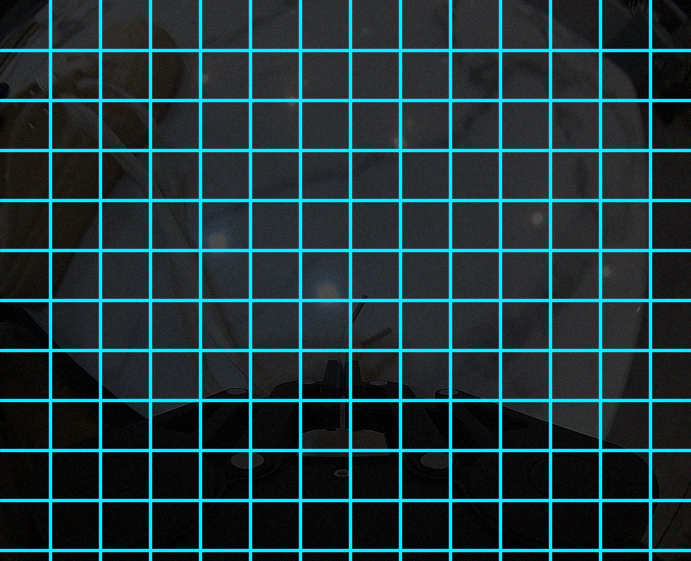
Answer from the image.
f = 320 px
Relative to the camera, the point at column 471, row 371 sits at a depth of 18.2 cm.
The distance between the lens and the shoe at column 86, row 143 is 14.6 cm.
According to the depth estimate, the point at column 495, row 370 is 18.3 cm from the camera.
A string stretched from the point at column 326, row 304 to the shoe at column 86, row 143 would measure 19.4 cm.
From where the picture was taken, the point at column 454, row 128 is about 20.3 cm away.
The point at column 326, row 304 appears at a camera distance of 18.4 cm.
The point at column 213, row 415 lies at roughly 7.5 cm from the camera.
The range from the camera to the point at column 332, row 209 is 19.1 cm.
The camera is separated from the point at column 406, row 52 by 21.2 cm.
